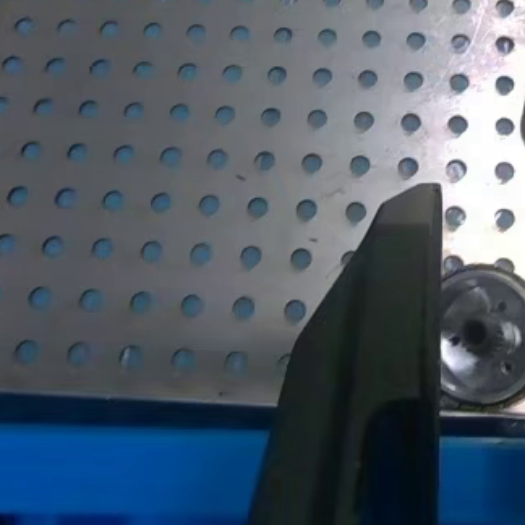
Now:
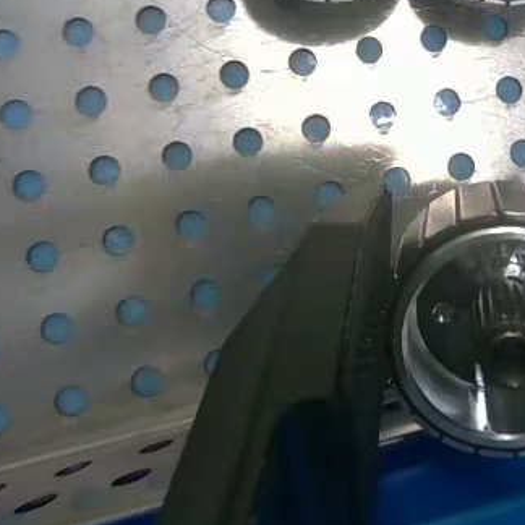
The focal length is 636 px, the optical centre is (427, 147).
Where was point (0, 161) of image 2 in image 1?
[342, 191]
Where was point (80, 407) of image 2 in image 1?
hidden
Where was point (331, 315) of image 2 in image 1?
on the gripper
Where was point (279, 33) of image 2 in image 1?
out of view
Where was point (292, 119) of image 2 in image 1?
out of view
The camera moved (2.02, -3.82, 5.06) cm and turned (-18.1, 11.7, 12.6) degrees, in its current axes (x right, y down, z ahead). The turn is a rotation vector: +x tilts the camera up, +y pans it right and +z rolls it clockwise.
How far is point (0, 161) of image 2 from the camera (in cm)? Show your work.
In image 1: (342, 191)
Lens distortion: too large to triangulate
Estimated depth ≈ 12.6 cm
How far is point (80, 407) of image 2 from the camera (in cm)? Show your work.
In image 1: hidden, so can't triangulate
Estimated depth ≈ 12.6 cm
